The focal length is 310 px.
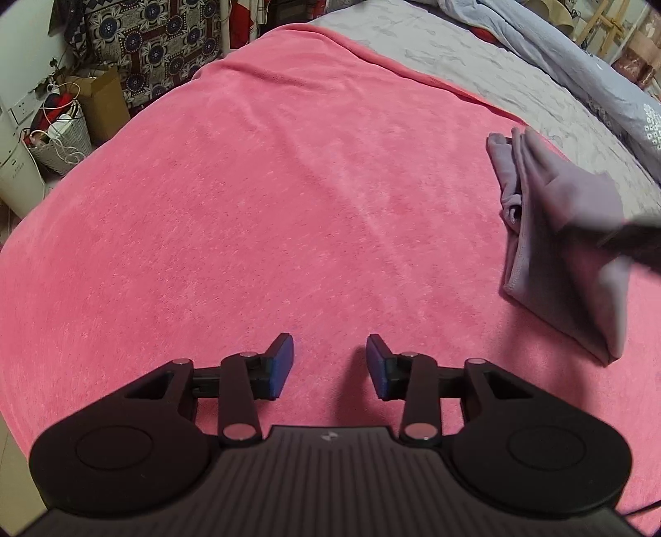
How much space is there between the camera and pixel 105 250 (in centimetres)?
16.0

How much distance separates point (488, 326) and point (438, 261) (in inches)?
2.39

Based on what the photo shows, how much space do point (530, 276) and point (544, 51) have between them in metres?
0.846

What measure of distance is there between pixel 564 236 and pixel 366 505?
0.849 feet

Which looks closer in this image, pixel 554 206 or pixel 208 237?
pixel 208 237

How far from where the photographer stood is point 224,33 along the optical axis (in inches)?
40.40

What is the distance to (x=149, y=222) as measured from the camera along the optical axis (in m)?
0.176

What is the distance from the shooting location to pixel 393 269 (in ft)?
0.673

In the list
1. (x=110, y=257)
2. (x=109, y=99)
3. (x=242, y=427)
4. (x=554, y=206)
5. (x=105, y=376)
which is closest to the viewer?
(x=242, y=427)

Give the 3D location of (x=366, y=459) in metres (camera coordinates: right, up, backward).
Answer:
(0.007, -0.038, -0.053)

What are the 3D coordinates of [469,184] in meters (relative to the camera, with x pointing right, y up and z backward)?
(0.131, 0.082, -0.268)

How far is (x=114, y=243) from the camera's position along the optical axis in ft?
0.537

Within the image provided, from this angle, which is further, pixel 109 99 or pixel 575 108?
pixel 109 99

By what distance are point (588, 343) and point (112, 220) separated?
38.8 centimetres

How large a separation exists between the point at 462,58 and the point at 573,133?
28.1 centimetres

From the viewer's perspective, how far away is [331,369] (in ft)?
0.545

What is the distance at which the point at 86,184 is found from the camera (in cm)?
17.4

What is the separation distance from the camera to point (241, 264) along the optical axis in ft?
0.596

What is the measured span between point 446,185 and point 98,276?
0.927ft

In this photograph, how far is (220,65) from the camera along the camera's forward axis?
0.270m

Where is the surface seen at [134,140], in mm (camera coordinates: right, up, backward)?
(-164, 107, -201)

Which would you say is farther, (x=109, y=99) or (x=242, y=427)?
(x=109, y=99)

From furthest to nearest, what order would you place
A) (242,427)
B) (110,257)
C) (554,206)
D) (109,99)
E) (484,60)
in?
(109,99), (484,60), (554,206), (110,257), (242,427)
